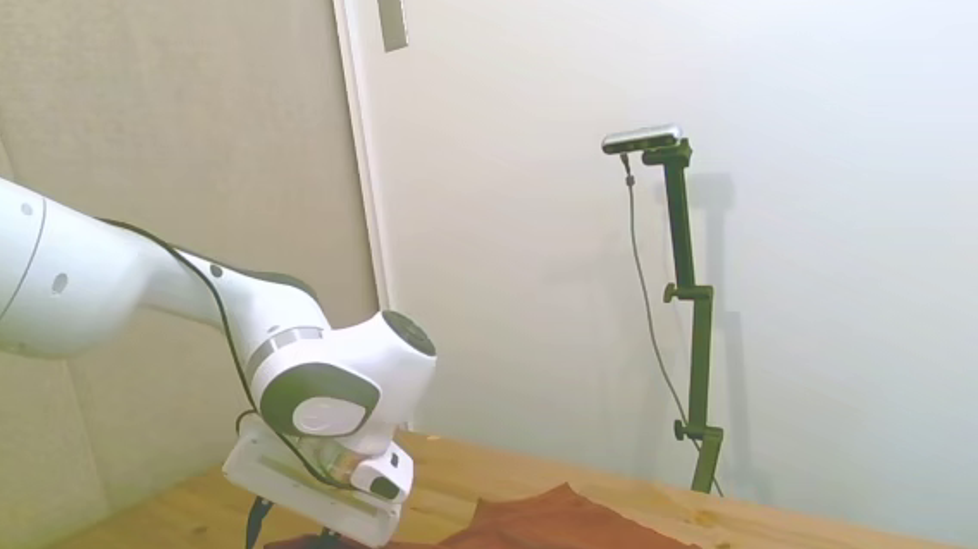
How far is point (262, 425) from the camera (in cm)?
72.4
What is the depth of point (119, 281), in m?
0.475
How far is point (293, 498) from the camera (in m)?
0.742
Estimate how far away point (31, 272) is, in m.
0.437
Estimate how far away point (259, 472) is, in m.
0.731
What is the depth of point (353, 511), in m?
0.746
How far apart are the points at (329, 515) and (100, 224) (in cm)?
40.1
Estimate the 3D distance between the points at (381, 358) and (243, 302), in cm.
14.8
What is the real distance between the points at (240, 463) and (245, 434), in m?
0.032
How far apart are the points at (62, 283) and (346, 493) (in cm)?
39.0
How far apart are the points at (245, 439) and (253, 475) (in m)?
0.045
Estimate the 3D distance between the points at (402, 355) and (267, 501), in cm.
25.2
